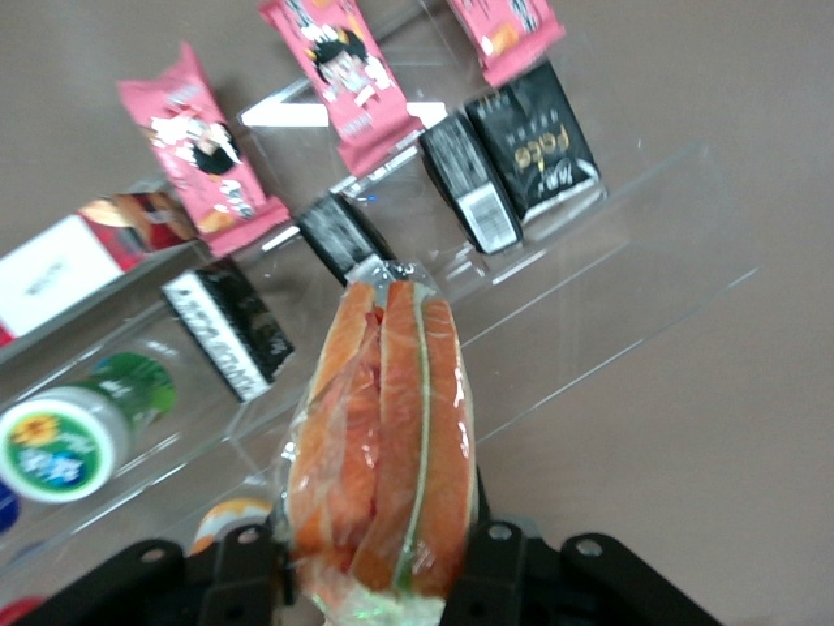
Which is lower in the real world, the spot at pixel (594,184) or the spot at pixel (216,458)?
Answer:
the spot at pixel (216,458)
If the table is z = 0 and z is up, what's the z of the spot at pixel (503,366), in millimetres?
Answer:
0 millimeters
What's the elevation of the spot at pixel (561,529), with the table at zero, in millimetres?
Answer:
0 millimeters
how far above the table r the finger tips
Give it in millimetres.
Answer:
260 millimeters
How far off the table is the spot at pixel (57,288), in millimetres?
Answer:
112 millimeters
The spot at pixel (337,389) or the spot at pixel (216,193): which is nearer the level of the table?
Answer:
the spot at pixel (216,193)
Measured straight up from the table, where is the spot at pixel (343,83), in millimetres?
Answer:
67 millimeters
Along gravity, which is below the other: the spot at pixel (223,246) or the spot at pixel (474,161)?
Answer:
the spot at pixel (223,246)
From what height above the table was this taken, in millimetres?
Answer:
401 millimeters
